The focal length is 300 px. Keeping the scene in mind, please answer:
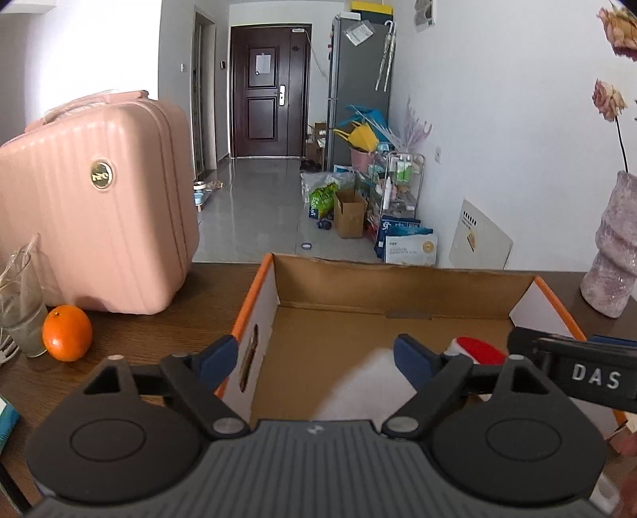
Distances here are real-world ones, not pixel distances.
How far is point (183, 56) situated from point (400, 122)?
2.14m

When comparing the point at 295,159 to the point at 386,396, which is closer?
the point at 386,396

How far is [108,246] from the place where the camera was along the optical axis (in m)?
0.24

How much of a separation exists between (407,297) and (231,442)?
0.966ft

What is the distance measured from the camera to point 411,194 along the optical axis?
70.85 inches

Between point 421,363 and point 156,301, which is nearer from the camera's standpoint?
point 421,363

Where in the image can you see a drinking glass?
(24, 307)

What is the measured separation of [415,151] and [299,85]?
277.4cm

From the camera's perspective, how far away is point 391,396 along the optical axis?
0.799 ft

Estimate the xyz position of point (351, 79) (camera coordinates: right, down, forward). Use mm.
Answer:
(307, -1670, 2296)

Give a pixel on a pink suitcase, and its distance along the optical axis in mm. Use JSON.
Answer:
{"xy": [96, 207], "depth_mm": 217}

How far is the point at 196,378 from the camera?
0.08 meters

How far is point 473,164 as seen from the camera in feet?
3.83

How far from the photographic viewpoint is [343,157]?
265.1 cm

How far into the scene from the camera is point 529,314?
0.29 metres

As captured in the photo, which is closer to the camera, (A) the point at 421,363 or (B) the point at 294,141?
(A) the point at 421,363

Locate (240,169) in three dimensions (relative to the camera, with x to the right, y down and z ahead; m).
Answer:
(-1.018, -1.274, 3.718)

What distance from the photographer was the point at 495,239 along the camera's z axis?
1012 millimetres

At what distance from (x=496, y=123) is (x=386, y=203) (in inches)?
36.93
